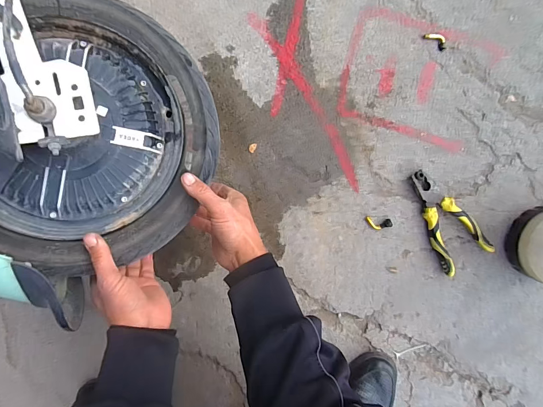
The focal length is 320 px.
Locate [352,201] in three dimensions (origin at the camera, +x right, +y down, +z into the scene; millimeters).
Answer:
(145, -3, 577)

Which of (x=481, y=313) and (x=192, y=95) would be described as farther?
(x=481, y=313)

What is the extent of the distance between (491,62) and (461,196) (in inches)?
9.05

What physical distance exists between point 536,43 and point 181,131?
0.599m

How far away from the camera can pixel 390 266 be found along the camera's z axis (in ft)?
1.932

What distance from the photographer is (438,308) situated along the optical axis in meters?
0.594

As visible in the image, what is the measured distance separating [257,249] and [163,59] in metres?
0.272

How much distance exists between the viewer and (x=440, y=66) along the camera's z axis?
55.5 cm

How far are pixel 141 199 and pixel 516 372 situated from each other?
72.8cm

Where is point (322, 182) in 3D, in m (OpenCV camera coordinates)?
(0.092, -0.037, 0.578)

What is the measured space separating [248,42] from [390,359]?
2.027 ft

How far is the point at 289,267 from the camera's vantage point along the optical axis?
0.596 metres

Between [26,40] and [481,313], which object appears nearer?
[26,40]

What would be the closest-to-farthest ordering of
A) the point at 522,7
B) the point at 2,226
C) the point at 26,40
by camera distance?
the point at 26,40 → the point at 2,226 → the point at 522,7

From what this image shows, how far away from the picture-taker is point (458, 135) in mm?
563

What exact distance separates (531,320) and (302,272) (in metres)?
0.430

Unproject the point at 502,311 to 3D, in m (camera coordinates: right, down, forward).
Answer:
(0.426, 0.200, 0.590)

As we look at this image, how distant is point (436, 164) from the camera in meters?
0.568

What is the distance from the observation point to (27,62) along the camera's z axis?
32.8cm

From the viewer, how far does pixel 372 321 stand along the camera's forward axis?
60.1 cm

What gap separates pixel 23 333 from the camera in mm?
614

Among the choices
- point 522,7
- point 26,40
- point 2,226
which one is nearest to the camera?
point 26,40

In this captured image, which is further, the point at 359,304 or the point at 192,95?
the point at 359,304
